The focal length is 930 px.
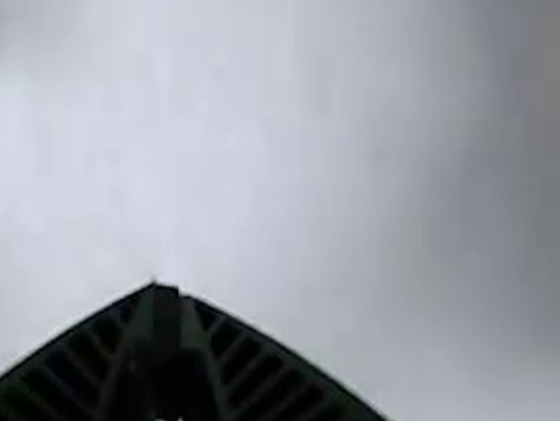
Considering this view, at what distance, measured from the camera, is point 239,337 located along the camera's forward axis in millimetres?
121

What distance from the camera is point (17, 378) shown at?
0.360 ft

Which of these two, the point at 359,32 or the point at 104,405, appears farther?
the point at 359,32

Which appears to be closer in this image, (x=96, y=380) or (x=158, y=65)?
(x=96, y=380)

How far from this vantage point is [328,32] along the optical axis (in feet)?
0.51

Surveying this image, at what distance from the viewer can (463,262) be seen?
17.5 cm

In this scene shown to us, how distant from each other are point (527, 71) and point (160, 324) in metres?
0.08

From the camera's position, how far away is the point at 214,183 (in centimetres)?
16.6

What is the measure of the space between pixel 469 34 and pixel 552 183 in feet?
0.11

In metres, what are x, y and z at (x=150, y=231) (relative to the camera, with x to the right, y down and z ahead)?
(-0.024, 0.004, 0.169)

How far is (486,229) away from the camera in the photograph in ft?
0.57

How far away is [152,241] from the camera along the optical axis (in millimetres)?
170

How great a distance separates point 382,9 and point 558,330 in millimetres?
72

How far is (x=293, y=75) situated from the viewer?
6.26 inches

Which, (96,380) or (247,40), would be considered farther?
(247,40)

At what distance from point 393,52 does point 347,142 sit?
0.057ft

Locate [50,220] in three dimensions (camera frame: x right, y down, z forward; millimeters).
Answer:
(-41, 2, 167)

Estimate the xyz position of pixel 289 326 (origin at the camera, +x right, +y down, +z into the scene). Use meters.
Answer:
(0.002, 0.022, 0.179)

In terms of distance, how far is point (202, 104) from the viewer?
160mm

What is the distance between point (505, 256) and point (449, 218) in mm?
13

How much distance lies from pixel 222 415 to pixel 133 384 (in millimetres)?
16
